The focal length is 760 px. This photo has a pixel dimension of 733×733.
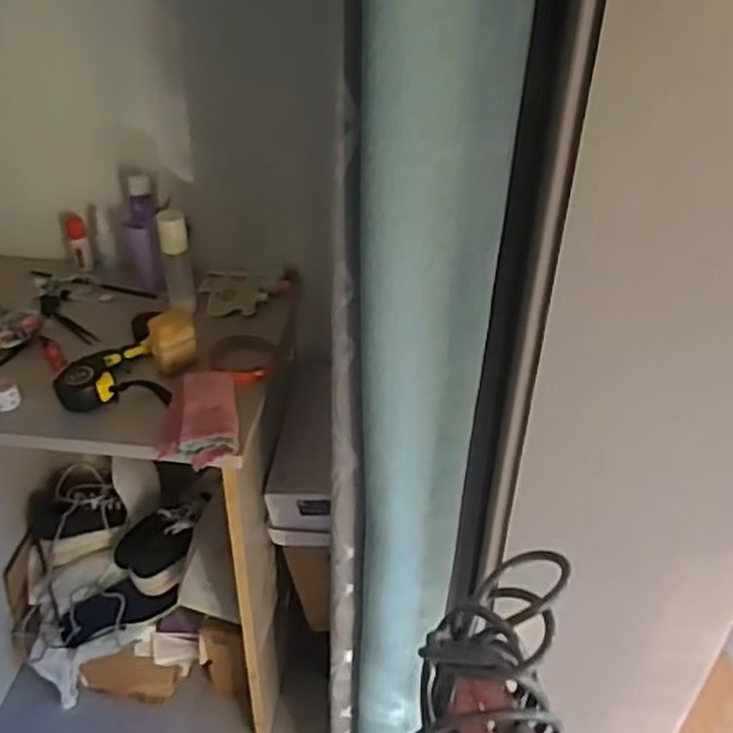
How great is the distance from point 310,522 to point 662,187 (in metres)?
0.774

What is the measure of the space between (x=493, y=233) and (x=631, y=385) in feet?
0.563

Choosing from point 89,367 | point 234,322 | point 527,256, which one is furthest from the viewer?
point 234,322

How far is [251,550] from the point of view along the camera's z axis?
1.108m

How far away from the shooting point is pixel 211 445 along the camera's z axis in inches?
36.17

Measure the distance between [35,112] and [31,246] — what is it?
22.4cm

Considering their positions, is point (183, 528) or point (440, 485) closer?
point (440, 485)

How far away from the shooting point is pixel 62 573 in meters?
1.434

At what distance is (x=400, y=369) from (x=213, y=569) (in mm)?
781

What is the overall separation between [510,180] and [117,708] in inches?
51.11

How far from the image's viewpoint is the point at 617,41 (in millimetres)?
477

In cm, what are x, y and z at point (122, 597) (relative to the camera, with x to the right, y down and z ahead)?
(-45.0, 42.6, 140.8)

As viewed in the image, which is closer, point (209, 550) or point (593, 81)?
point (593, 81)

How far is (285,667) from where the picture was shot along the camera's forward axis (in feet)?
4.813

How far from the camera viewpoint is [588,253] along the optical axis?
563 mm

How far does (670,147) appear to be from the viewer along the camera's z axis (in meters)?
0.511

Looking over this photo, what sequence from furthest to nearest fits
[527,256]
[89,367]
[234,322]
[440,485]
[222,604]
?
[222,604] → [234,322] → [89,367] → [440,485] → [527,256]

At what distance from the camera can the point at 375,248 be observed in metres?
0.634

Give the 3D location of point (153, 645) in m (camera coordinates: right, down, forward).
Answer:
(-0.394, 0.517, 1.414)

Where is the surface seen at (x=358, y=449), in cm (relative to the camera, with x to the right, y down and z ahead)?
(-0.8, 8.7, 80.4)

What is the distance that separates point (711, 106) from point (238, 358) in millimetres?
721

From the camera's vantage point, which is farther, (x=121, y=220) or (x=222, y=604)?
(x=222, y=604)

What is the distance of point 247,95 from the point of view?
1117 millimetres
